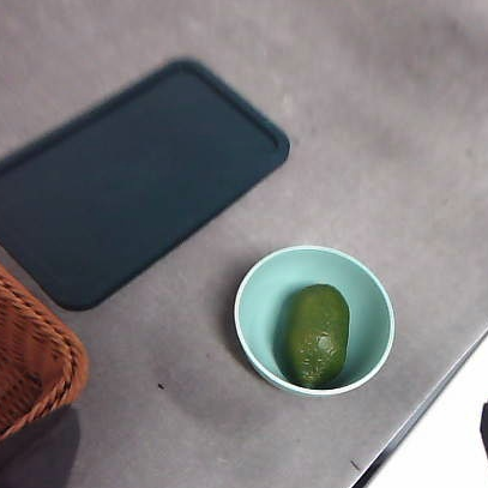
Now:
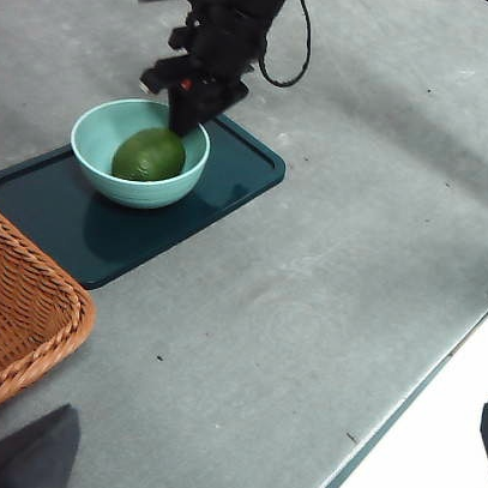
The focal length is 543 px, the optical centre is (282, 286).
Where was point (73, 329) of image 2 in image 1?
[67, 384]
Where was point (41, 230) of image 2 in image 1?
[29, 243]
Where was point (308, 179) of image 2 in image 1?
[315, 157]
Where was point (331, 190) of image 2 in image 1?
[340, 169]
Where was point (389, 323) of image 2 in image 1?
[397, 332]
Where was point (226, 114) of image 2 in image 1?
[224, 74]
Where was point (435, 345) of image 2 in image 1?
[445, 356]
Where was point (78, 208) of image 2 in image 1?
[67, 212]
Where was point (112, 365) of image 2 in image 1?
[112, 397]
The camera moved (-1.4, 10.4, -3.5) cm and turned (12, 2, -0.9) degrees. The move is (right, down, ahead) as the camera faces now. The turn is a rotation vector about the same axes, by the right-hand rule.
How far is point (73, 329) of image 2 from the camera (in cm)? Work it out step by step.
Match in image 1: (67, 384)
Lens distortion: small
Corrected for the turn = (67, 384) rotated by (-12, -2, 0.9) degrees = (28, 507)
Shift in y = 507 - 329 = 178 px
Pixels from centre = 507 - 286 = 221 px
Depth = (focal length · move down - pixels from centre · move ahead) / shift = (543 · 10.4 - 221 · (-3.5)) / 178 = (5647.2 - (-773.5)) / 178 = 6420.7 / 178 = 36.1 cm
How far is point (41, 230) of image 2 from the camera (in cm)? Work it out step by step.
Match in image 1: (29, 243)
Lens distortion: small
Corrected for the turn = (29, 243) rotated by (-12, -2, 0.9) degrees = (4, 353)
Shift in y = 353 - 230 = 123 px
Pixels from centre = 353 - 286 = 67 px
Depth = (focal length · move down - pixels from centre · move ahead) / shift = (543 · 10.4 - 67 · (-3.5)) / 123 = (5647.2 - (-234.5)) / 123 = 5881.7 / 123 = 47.8 cm
